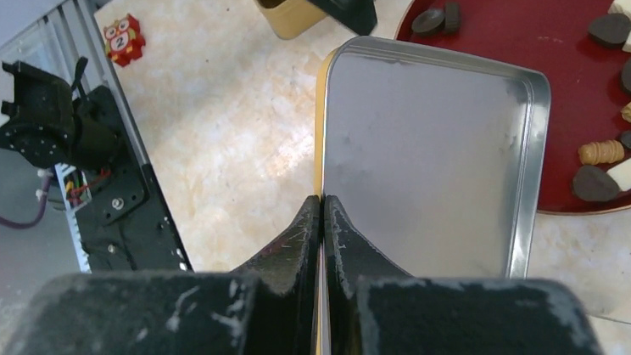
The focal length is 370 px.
Operator: Is the pixel column number of the tin lid higher than that of the image's centre column?
Robot: yes
Operator: Which side edge of the image, right or left, would the tin lid reach first if pushed sideways along the shortest route out?
Robot: right
Operator: Suppose the robot wants the red plate at [533, 24] dead centre in its view. Should it rotate the camera left or right?
Robot: right
